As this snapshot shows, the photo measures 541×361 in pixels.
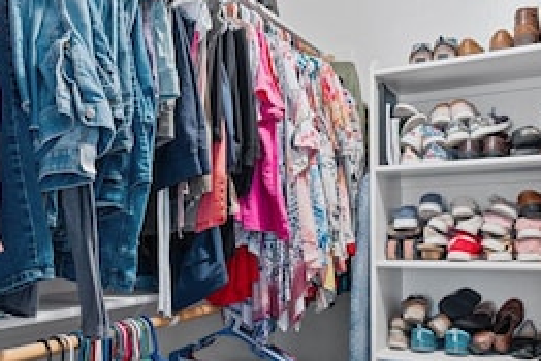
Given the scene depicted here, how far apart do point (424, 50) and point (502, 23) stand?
1.40ft

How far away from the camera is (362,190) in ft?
7.83

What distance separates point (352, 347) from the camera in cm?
228

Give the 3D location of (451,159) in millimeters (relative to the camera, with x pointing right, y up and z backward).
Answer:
(700, 67, -2275)

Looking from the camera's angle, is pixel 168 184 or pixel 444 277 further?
pixel 444 277

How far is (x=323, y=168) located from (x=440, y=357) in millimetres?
866

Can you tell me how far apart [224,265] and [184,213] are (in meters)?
0.19

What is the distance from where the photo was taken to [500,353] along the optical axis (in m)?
2.15

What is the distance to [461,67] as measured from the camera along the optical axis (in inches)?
89.9

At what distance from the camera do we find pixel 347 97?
7.91 ft

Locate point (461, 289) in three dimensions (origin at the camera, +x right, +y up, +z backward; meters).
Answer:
(0.81, -0.48, -2.42)

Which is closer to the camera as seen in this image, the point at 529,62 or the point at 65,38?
the point at 65,38

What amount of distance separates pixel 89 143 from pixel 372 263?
1601mm

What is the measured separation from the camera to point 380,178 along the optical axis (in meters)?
2.35

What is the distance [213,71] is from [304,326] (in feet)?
5.47

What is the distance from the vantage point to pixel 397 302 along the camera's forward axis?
2.49 meters

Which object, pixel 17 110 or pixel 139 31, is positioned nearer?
pixel 17 110

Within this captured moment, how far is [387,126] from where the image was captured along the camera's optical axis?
2.38 metres

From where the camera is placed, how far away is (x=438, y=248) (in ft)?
7.33

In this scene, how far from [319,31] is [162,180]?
1909 mm

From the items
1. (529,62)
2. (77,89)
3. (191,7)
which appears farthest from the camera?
(529,62)

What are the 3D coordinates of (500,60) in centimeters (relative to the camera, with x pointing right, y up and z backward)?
(85, 43, -222)

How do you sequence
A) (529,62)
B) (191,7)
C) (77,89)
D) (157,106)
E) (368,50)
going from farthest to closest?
(368,50) → (529,62) → (191,7) → (157,106) → (77,89)
